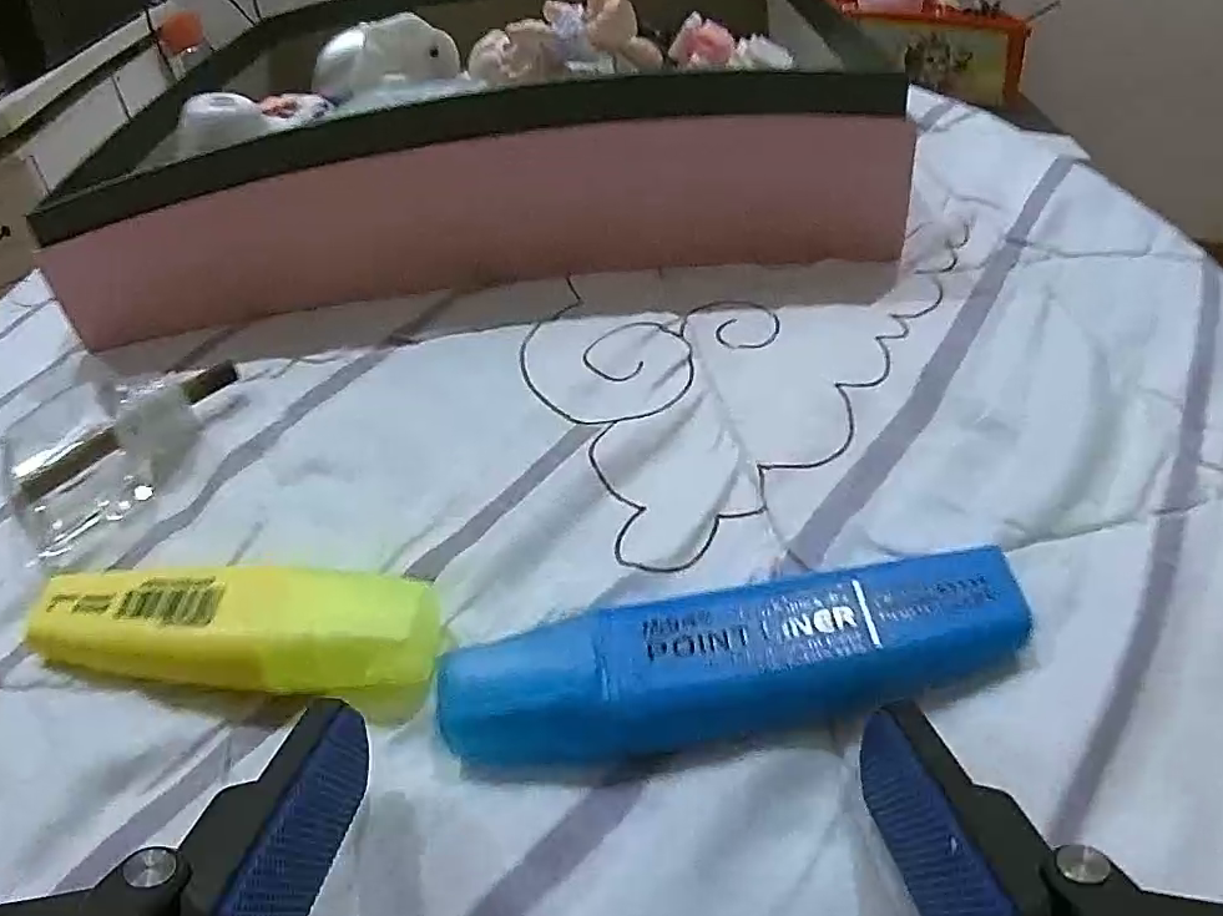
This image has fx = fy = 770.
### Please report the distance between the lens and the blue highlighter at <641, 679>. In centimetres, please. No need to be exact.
12 centimetres or so.

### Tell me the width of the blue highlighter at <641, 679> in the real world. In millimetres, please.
I'd put it at 24 millimetres.

